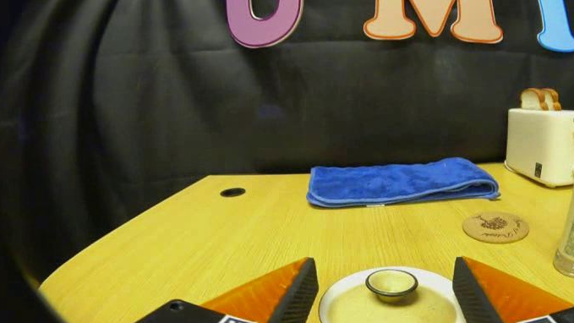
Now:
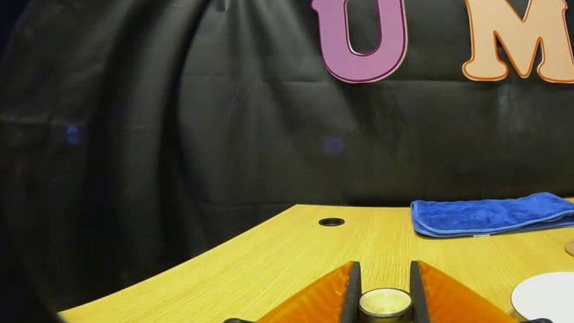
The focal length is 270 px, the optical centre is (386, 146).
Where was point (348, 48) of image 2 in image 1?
[250, 14]
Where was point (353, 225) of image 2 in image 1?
[252, 195]
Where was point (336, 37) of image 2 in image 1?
[239, 4]
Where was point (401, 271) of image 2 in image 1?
[275, 247]
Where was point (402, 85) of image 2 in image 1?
[302, 47]
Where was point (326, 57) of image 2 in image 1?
[231, 25]
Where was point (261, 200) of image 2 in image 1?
[176, 175]
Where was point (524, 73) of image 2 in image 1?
[435, 32]
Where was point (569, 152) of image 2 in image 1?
[489, 115]
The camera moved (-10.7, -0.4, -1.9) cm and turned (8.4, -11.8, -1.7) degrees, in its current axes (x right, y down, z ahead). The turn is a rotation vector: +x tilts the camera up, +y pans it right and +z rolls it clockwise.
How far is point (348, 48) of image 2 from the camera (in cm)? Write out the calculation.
Match in image 1: (250, 14)
Lens distortion: too large to triangulate
Depth by eye ≈ 65.6 cm
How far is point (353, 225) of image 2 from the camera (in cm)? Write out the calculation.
Match in image 1: (252, 195)
Lens distortion: too large to triangulate
Depth by eye ≈ 54.7 cm
